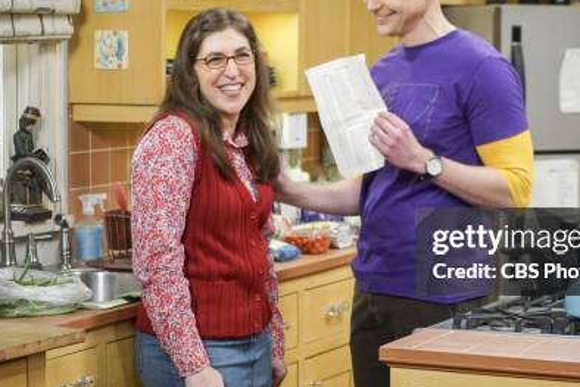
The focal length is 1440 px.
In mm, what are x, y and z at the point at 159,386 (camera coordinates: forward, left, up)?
(3267, 293, -435)

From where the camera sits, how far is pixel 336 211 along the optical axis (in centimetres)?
348

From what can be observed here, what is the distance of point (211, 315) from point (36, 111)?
4.06ft

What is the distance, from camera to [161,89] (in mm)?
4143

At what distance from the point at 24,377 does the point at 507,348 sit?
41.5 inches

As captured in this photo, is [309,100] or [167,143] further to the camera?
[309,100]

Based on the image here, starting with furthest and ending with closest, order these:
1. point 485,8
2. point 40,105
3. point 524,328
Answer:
1. point 485,8
2. point 40,105
3. point 524,328

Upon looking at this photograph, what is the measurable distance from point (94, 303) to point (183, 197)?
62 centimetres

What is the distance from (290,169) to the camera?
16.3 ft

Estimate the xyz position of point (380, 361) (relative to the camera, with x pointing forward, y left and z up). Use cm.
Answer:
(306, -19, -36)

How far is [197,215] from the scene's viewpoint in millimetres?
3147

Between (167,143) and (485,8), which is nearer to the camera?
(167,143)

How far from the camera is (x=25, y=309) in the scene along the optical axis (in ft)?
11.4

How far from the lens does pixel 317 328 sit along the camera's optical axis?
433cm

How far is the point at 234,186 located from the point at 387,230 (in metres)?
0.35

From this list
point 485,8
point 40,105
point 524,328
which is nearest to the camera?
point 524,328

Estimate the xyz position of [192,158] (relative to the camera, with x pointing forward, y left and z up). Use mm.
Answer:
(3114, 211, 76)

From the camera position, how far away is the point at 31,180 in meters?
4.11

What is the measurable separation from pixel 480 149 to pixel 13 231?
1499 millimetres

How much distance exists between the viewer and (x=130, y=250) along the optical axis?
4105 millimetres

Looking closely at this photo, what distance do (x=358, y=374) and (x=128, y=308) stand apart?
0.63 metres

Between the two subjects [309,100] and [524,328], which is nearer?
[524,328]

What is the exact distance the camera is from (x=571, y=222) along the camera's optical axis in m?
2.77
